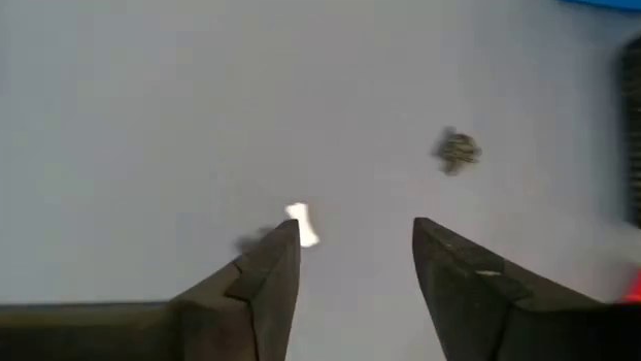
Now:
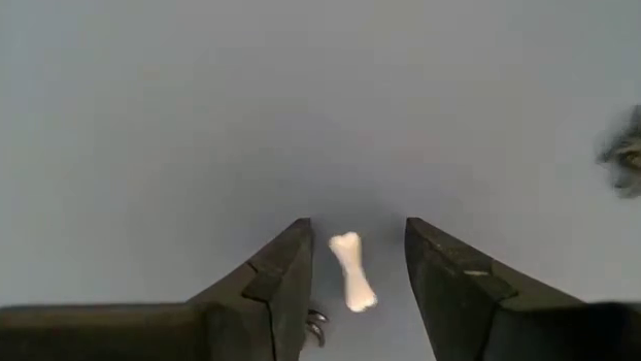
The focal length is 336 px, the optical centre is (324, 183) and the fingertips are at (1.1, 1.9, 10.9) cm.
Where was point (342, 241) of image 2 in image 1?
[293, 209]
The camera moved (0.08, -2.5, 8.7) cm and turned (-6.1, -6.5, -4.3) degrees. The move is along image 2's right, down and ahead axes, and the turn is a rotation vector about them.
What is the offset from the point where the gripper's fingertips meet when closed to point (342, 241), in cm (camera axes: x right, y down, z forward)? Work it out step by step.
In image 1: (293, 209)
Lens distortion: small
With the camera's turn undone = (293, 209) rotated by (6.1, 6.5, 4.3) degrees = (331, 172)
Disparity in y = 172 - 241 = -69 px
Pixels from centre = 172 - 183 = -11 px
Depth = (focal length * move down - pixels from centre * move ahead) / disparity = (336 * (-2.5) - (-11) * 8.7) / (-69) = (-840 - (-95.7)) / (-69) = -744.3 / (-69) = 10.8 cm
Right of the camera = (x - centre x) * depth / focal length = (342 - 324) * 10.8 / 336 = 0.6 cm
Down from the camera = (y - centre y) * depth / focal length = (241 - 183) * 10.8 / 336 = 1.9 cm
From the fingertips = (right, down, depth) - fingertips = (0.6, 1.9, 10.8) - (1.1, 1.9, 10.9) = (-0.5, 0.0, -0.1) cm
Would closing now pinch that exact spot? yes
